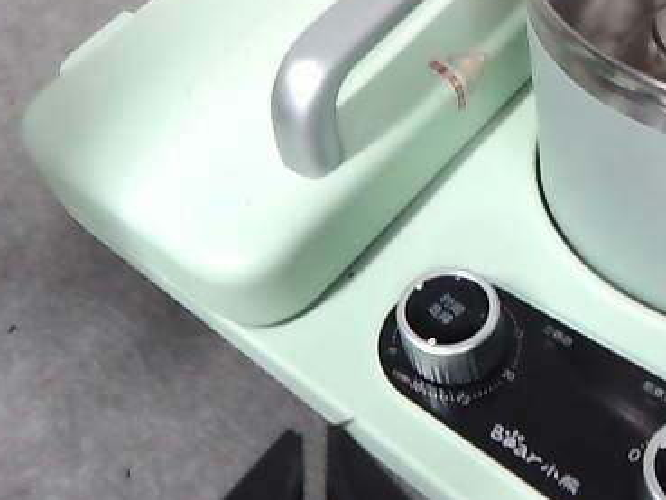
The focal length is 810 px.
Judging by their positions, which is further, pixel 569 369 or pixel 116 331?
pixel 116 331

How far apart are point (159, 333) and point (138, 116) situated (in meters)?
0.104

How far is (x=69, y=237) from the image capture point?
431mm

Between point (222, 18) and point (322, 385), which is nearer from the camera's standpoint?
point (322, 385)

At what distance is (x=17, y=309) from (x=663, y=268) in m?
0.305

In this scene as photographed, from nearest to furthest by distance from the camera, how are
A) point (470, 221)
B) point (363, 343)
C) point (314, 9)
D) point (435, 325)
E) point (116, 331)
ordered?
point (435, 325) → point (363, 343) → point (470, 221) → point (314, 9) → point (116, 331)

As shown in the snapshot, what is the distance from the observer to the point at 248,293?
279mm

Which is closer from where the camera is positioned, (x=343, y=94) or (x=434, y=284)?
(x=434, y=284)

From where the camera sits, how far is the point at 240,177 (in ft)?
0.969

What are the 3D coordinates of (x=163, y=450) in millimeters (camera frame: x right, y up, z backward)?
(-71, -84, -338)

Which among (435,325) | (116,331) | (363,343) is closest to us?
(435,325)

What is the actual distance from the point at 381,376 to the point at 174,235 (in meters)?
0.089

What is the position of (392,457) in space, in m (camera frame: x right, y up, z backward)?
(0.019, -0.066, -0.259)

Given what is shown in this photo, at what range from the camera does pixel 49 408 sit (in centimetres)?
36.5

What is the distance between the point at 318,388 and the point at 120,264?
0.571 feet

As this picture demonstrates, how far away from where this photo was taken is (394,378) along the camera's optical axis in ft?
0.882

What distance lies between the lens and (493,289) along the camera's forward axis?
0.281 metres

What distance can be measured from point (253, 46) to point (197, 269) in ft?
0.359

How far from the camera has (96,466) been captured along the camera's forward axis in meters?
0.341

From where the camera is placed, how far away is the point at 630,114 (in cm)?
21.1

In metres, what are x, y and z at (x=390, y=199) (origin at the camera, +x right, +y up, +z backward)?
(0.021, 0.019, -0.300)

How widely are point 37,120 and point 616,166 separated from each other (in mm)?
240

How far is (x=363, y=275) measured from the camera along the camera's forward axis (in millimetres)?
298
